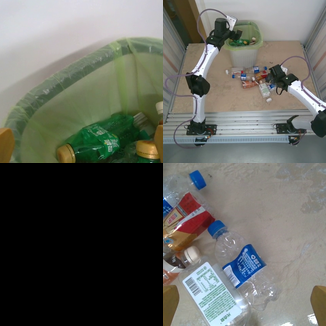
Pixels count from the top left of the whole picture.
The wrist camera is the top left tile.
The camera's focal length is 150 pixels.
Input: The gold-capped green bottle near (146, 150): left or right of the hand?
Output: right
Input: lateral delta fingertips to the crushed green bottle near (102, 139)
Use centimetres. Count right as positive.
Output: 3.3
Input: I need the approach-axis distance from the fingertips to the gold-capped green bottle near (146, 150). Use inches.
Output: 2.5
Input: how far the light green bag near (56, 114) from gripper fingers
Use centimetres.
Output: 12.9
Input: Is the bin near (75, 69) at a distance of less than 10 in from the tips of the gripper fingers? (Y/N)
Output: Y
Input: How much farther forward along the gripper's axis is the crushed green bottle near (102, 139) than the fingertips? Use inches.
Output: 4.2
